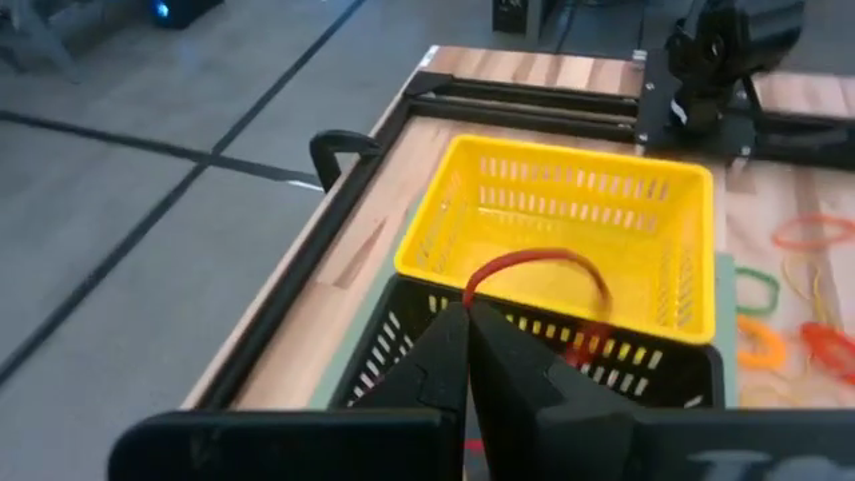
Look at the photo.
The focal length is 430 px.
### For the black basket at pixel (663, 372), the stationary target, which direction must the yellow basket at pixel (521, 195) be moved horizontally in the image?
right

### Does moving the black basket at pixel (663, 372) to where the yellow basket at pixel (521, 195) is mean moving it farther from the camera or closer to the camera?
farther

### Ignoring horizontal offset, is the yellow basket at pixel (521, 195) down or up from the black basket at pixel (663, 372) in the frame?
up

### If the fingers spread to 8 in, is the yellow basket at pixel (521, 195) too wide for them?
nope

